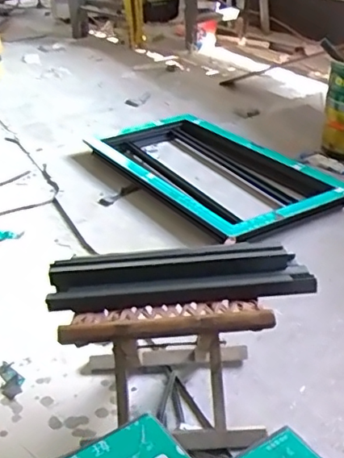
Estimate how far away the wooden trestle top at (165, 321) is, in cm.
82.6
